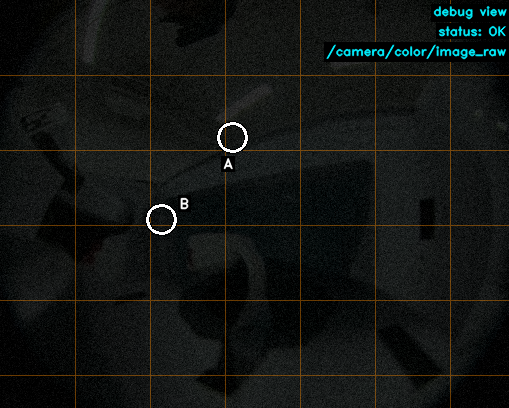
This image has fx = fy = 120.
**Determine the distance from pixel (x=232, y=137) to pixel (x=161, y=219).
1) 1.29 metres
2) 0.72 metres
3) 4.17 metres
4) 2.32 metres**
3

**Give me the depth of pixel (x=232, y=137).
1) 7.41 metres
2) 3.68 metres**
2

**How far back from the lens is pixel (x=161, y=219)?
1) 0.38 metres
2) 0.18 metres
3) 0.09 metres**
2

